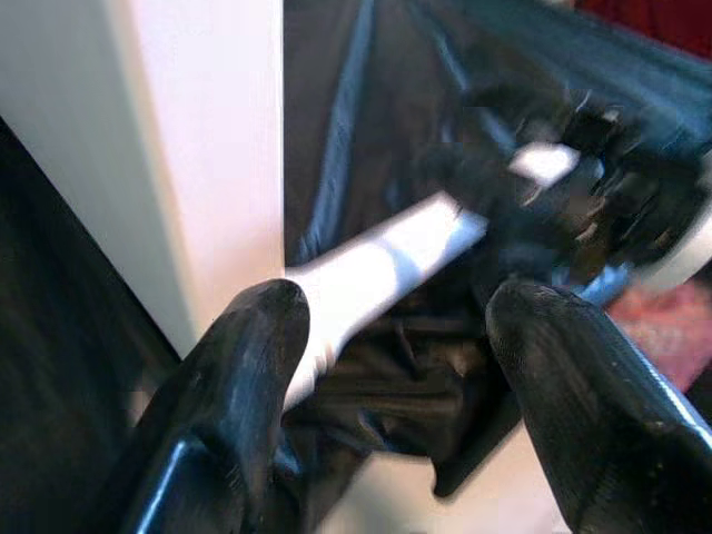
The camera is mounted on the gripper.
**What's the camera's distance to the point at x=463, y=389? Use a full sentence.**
Measured from the camera, the point at x=463, y=389 is 24.5 cm away.

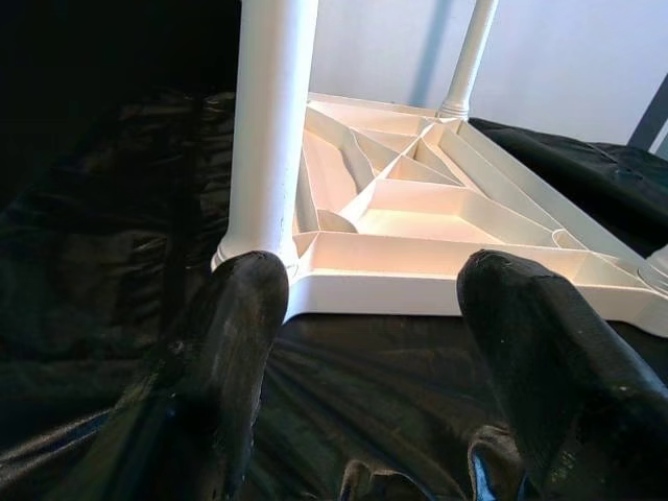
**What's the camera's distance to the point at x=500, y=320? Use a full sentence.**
Measured from the camera, the point at x=500, y=320 is 8.3 cm away.

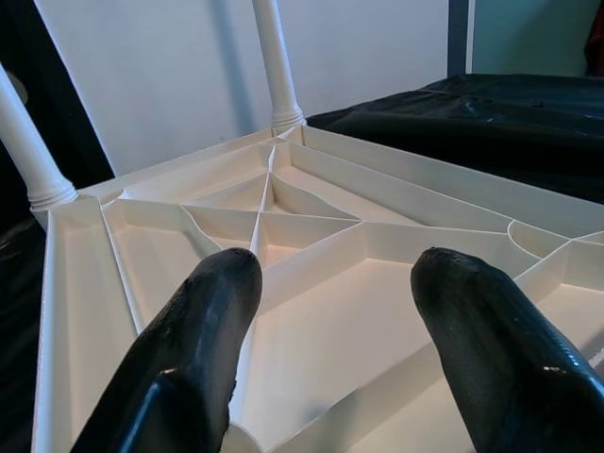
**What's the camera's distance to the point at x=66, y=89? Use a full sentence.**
Measured from the camera, the point at x=66, y=89 is 57.0 cm away.

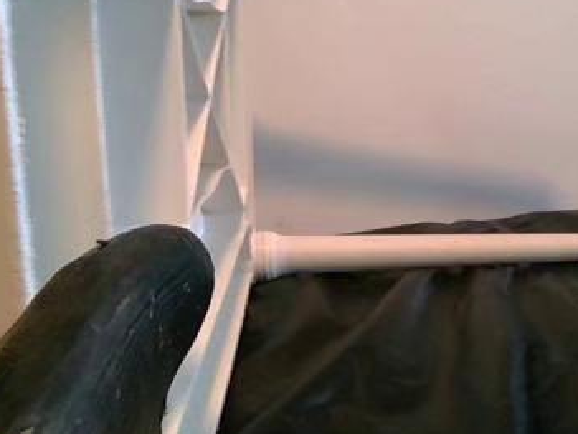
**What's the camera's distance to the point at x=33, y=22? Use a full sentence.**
Measured from the camera, the point at x=33, y=22 is 11.7 cm away.

